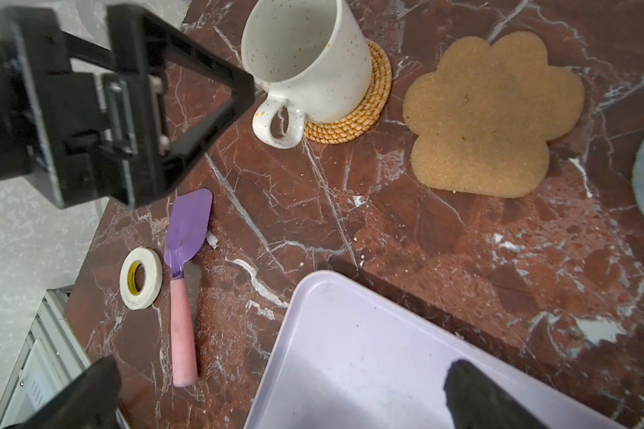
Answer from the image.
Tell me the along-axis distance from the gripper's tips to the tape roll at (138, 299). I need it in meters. 0.254 m
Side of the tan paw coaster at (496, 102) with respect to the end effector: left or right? right
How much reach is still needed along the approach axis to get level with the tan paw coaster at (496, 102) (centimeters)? 18.9 cm
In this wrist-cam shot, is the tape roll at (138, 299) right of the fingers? no
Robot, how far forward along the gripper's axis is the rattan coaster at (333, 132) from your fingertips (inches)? 9.7 in
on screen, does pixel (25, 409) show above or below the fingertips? below
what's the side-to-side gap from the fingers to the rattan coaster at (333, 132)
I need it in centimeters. 5.9 cm to the right
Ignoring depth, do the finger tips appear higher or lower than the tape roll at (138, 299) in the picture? lower
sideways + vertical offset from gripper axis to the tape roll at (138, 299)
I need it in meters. 0.172 m to the left, then 0.223 m down
